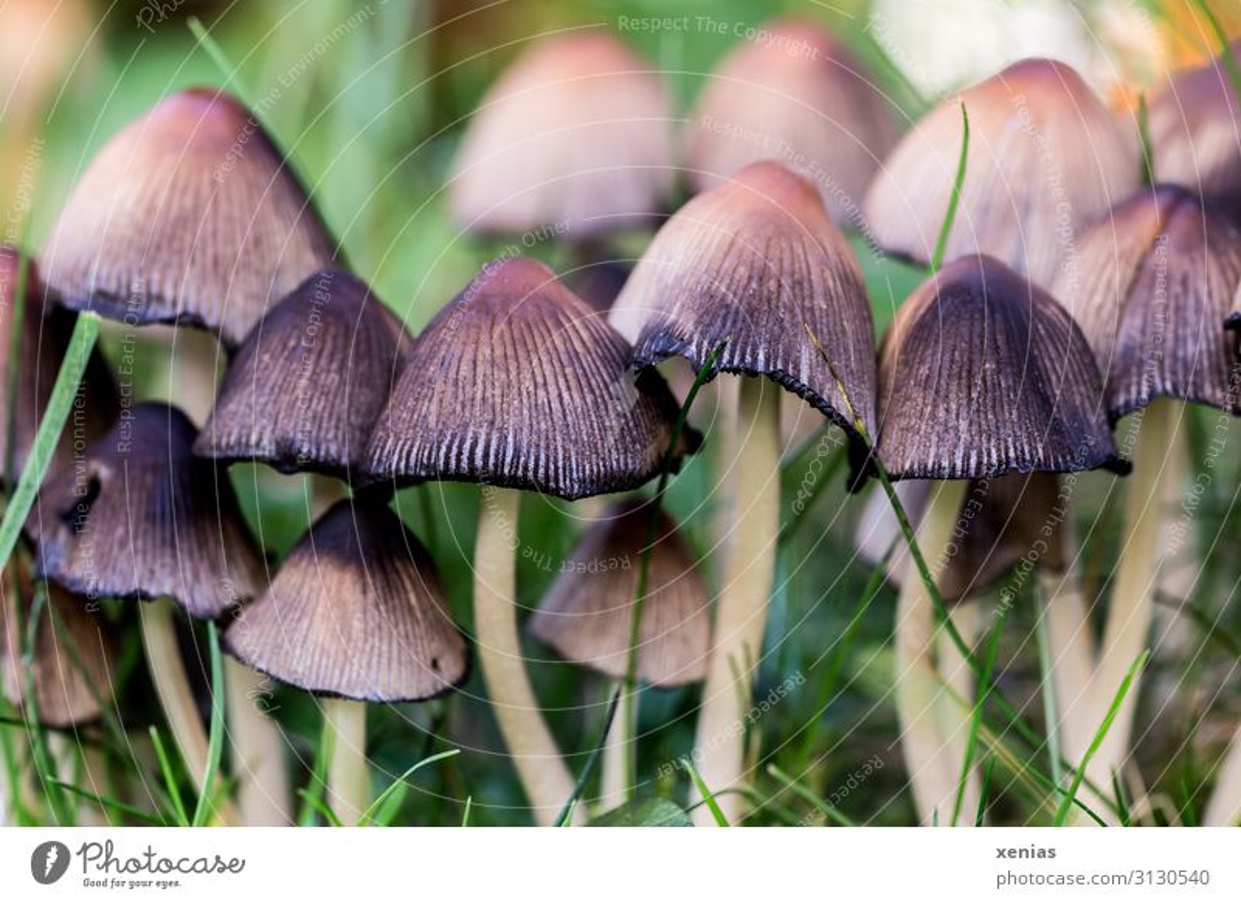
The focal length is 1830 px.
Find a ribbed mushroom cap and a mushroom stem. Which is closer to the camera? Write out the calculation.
Ribbed mushroom cap: at (523, 394), depth: about 19.8 cm
Mushroom stem: at (742, 596), depth: about 22.3 cm
Compare the depths: 19.8 < 22.3
Closer: ribbed mushroom cap
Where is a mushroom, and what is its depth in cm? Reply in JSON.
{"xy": [760, 325], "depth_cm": 19.8}
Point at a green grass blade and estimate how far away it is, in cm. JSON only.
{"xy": [214, 730], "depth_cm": 22.3}
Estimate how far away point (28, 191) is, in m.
0.242
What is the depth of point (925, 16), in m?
0.252
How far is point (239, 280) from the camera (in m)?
0.224
